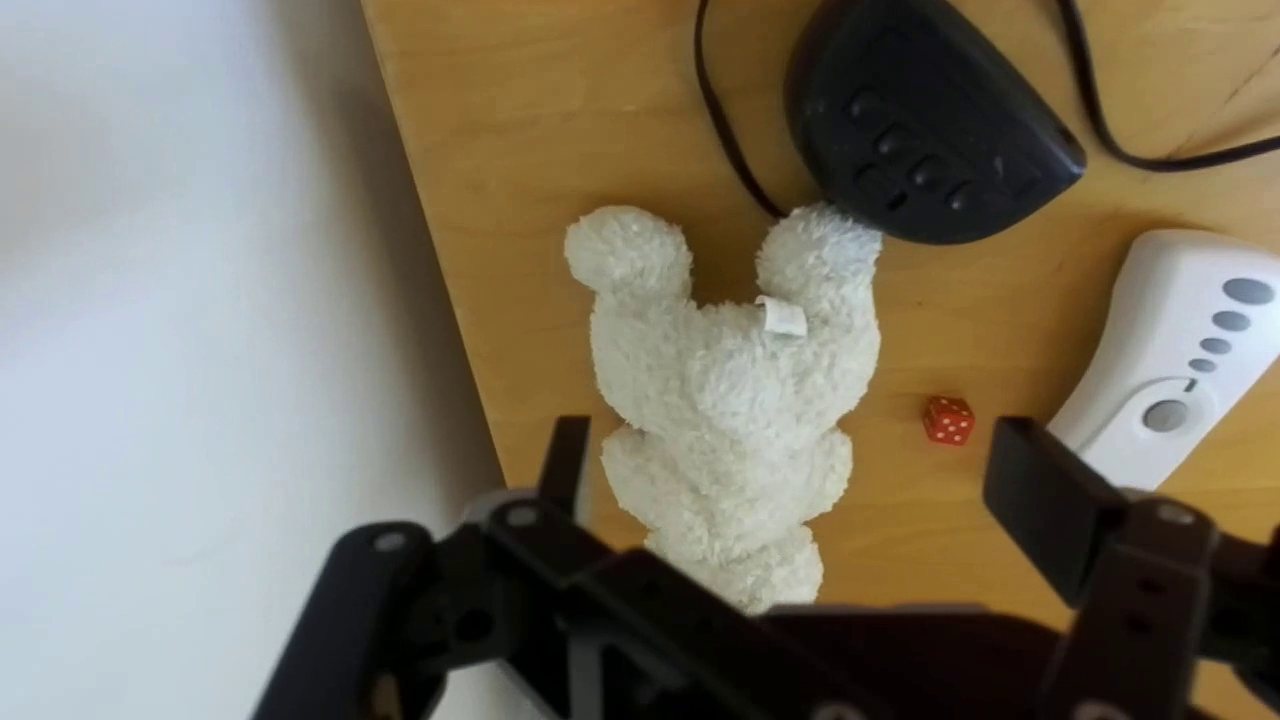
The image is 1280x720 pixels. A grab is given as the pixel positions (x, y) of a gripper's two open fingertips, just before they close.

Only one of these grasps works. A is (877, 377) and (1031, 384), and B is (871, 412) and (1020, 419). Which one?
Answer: B

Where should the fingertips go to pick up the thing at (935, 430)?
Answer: [[901, 409], [990, 419]]

